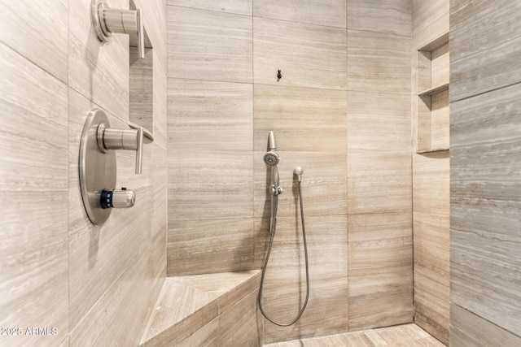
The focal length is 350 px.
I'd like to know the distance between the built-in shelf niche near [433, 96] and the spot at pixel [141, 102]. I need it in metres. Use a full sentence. The real-world distance between the built-in shelf niche near [433, 96] and the spot at pixel [141, 102] is approximately 1.35 m.
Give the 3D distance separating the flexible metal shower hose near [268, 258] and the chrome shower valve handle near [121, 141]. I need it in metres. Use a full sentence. Measured point to point, the flexible metal shower hose near [268, 258] and the chrome shower valve handle near [121, 141] are 1.05 m apart.
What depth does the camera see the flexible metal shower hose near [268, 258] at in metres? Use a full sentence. The camera sees the flexible metal shower hose near [268, 258] at a depth of 1.52 m.
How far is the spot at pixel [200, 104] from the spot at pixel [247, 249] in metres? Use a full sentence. The Euclidean distance from the spot at pixel [200, 104] to the spot at pixel [247, 249] measures 0.67 m.
